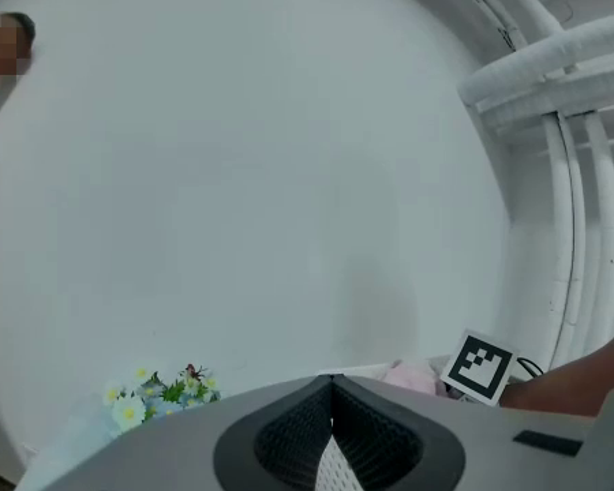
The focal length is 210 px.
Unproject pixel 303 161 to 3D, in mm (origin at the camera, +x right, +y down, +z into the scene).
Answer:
(-9, -168, 405)

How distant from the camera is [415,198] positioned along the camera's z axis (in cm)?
50.3

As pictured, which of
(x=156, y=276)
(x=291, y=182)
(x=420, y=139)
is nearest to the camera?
(x=156, y=276)

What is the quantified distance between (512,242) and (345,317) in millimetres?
983

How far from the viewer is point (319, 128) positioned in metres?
0.419

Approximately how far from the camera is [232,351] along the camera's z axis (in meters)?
0.345

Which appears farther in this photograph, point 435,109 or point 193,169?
point 435,109

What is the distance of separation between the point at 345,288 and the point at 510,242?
95.6 cm

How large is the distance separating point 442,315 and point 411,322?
0.149 metres

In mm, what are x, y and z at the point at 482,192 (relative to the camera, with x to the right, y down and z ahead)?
(675, -231, 643)

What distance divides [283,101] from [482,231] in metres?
0.789

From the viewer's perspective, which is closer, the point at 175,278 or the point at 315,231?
the point at 175,278

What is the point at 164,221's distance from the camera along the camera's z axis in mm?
325

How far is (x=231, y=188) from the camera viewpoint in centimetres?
36.2

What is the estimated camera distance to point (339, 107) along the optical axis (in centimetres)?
43.6

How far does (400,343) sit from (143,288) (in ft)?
1.928

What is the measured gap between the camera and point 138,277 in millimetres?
306

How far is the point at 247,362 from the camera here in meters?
0.352

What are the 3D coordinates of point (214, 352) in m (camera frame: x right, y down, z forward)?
(-0.174, 0.191, 0.336)

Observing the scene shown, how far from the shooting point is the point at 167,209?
32.7cm

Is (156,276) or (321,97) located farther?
(321,97)

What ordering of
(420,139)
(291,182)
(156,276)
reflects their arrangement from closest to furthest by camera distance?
(156,276) < (291,182) < (420,139)

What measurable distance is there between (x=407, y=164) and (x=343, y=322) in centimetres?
43.6
